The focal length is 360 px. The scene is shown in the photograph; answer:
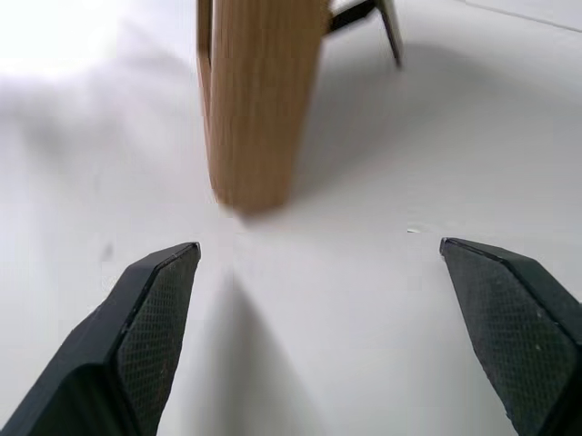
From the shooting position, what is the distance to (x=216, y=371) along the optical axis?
0.330ft

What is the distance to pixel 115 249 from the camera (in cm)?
13.3

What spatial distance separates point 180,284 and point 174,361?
0.017 metres

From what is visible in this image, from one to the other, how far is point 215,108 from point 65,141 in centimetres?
13.5

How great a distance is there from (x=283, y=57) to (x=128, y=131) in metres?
0.127

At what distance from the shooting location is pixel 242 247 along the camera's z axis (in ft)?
0.415

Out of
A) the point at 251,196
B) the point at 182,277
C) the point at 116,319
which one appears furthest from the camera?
the point at 251,196

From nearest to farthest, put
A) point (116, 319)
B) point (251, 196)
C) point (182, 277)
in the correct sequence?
1. point (116, 319)
2. point (182, 277)
3. point (251, 196)

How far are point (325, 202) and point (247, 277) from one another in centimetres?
3.9

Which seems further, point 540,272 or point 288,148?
point 288,148

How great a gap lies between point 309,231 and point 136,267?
0.063 m

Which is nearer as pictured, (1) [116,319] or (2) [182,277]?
(1) [116,319]

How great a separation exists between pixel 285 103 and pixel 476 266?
0.065 meters

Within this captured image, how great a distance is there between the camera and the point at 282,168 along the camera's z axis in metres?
0.120

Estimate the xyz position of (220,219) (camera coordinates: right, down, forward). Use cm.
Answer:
(-2.5, 0.1, 13.4)

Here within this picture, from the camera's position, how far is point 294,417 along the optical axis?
3.56 inches

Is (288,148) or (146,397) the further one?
(288,148)

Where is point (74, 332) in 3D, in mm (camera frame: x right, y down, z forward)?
(-38, 21, 63)

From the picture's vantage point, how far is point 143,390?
64 mm

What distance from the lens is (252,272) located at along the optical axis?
120 millimetres

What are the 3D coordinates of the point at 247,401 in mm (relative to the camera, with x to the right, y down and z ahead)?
(-10, 49, 94)

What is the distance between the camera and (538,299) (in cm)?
6.5

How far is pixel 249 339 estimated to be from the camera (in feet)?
0.345
